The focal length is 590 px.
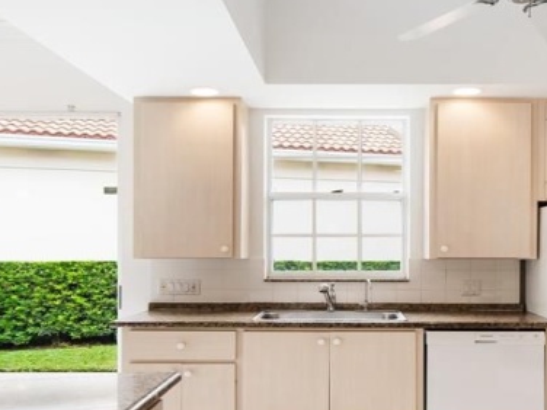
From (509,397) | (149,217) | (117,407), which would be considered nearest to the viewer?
(117,407)

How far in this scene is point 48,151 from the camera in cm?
424

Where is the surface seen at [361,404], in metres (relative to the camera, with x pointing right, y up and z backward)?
(0.49, -1.10, -3.13)

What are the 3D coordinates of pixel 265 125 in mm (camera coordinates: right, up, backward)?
(-30, 515, -4017)

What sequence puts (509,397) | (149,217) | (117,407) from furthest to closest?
(149,217), (509,397), (117,407)

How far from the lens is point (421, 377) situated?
121 inches

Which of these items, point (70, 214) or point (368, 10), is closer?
point (368, 10)

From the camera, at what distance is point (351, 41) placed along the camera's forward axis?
336 centimetres

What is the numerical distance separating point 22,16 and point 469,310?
2.90 meters

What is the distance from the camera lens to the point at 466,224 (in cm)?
341

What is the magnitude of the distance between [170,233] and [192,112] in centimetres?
73

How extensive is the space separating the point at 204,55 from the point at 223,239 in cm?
113

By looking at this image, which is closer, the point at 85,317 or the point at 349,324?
the point at 349,324

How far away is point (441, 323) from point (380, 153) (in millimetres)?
1326

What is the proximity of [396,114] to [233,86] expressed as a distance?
1.11 m

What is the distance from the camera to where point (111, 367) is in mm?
4169

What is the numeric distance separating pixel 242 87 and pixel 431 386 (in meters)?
1.99

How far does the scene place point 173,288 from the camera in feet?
13.0

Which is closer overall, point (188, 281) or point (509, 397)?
point (509, 397)

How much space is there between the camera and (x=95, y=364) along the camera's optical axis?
420 centimetres

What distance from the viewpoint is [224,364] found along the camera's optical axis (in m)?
3.26

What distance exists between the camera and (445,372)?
3.05m

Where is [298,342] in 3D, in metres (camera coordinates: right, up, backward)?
(0.15, -0.77, -3.22)
